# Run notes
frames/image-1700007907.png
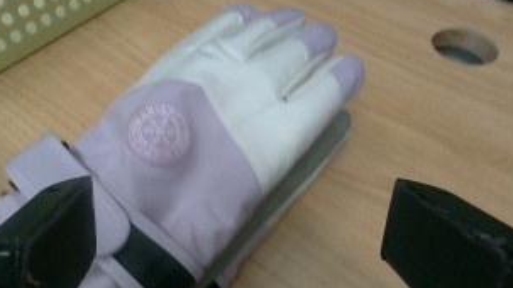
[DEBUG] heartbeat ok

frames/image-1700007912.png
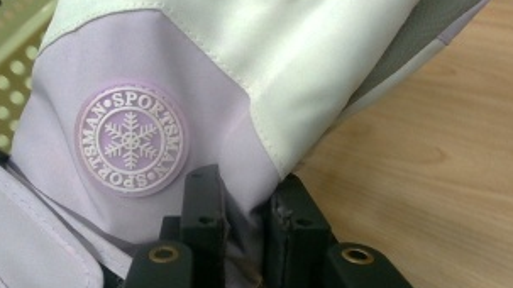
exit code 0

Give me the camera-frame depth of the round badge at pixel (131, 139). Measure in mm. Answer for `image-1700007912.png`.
94 millimeters
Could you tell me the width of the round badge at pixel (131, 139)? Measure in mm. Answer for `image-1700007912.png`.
29 millimeters
